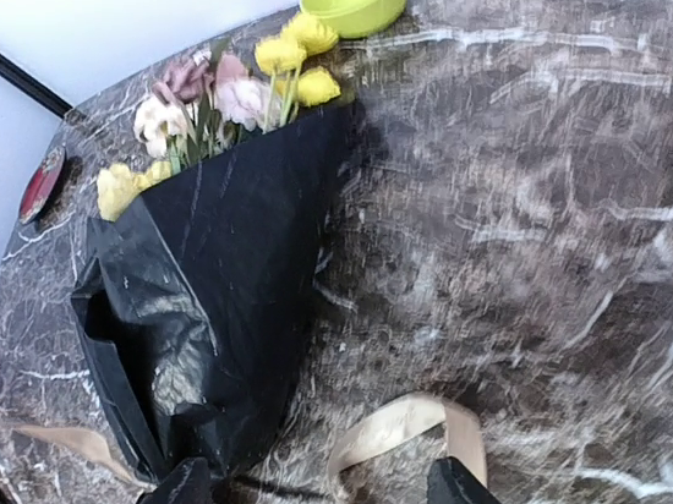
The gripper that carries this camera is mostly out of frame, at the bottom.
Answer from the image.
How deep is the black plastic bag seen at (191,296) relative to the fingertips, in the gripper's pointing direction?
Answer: 0.118m or so.
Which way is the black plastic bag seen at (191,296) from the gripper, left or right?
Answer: Going by the photo, left.
